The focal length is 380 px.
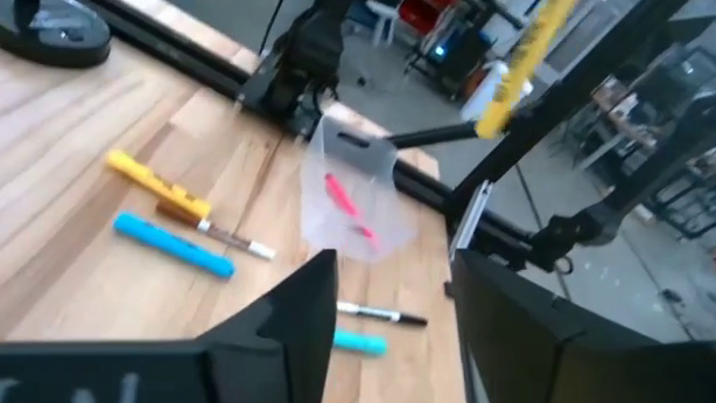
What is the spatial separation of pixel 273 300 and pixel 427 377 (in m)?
0.435

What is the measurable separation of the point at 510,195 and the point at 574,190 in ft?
4.889

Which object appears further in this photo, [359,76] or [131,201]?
[359,76]

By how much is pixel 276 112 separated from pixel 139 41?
0.728 ft

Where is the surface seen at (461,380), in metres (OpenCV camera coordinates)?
(0.131, 0.227, 0.475)

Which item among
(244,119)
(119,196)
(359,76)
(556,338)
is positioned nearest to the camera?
(556,338)

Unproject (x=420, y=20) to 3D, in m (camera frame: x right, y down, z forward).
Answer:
(0.642, -1.858, 3.861)

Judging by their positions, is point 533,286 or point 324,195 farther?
point 324,195

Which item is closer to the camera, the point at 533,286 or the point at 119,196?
the point at 533,286

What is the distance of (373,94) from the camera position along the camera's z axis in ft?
10.061

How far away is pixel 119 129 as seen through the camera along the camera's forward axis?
45.3 cm

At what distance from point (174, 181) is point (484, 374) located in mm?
437

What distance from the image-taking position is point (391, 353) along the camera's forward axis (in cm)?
44.6

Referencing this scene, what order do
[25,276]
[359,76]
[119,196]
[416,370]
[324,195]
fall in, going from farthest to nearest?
1. [359,76]
2. [324,195]
3. [416,370]
4. [119,196]
5. [25,276]

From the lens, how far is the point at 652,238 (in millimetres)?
4644

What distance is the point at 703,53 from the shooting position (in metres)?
3.988

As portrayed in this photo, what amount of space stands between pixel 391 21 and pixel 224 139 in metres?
2.496

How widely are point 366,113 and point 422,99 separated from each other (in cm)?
103.8

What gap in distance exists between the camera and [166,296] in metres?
0.355

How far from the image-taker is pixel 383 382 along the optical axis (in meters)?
0.415

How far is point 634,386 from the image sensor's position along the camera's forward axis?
0.044m

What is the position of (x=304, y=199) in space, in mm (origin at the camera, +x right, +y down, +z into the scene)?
(-76, -3, 543)

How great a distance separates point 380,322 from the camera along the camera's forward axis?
1.533ft
